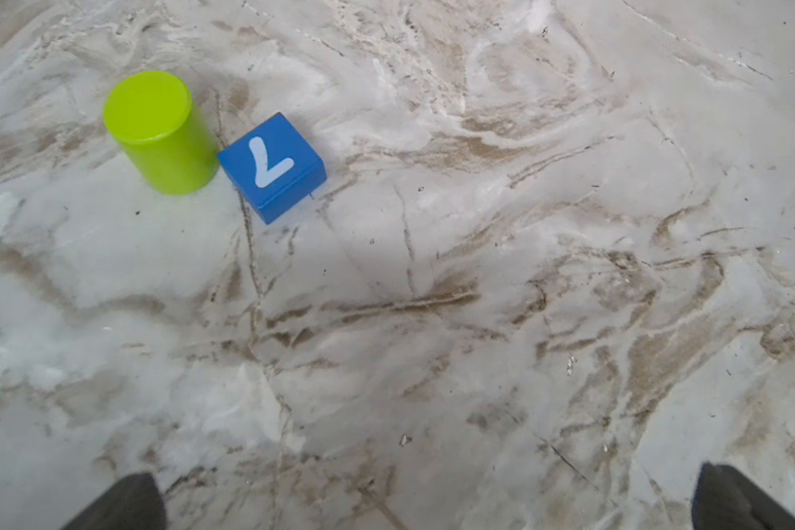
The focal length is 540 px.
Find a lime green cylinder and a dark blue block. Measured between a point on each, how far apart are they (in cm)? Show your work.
Lime green cylinder: at (156, 125), depth ≈ 18.6 cm
Dark blue block: at (273, 162), depth ≈ 20.8 cm
Difference in the image plane ≈ 3.6 cm
Depth difference = 20.8 - 18.6 = 2.2 cm
Total distance = √(difference in the image plane² + depth difference²) = √(3.6² + 2.2²) = 4.2 cm
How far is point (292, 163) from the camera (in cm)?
20.9
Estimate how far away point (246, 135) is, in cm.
21.2
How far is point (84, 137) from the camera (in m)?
0.225
